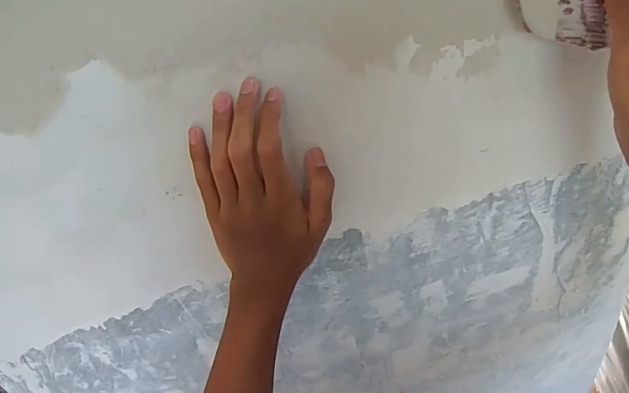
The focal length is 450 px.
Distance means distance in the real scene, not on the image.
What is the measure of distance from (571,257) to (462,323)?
0.495 feet

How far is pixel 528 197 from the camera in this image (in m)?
0.399

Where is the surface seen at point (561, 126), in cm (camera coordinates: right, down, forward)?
(22.1, -6.6, 36.2)

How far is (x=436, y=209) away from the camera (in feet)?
1.302

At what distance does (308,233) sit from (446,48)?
177 mm

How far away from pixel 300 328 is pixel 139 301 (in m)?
0.170

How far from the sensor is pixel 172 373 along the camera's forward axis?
18.85 inches

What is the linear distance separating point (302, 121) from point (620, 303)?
52.1cm

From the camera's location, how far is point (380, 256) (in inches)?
16.49

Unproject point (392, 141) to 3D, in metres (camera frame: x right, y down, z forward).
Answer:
(0.062, -0.044, 0.356)

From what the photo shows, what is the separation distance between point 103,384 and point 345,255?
1.147 feet

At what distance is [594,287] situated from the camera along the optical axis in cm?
49.5

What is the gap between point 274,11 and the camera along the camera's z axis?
0.954 ft

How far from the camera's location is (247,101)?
0.307 metres

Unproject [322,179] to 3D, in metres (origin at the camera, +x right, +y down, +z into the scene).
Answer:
(0.006, -0.013, 0.346)

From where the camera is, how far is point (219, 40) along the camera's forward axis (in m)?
0.298

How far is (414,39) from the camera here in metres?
0.310
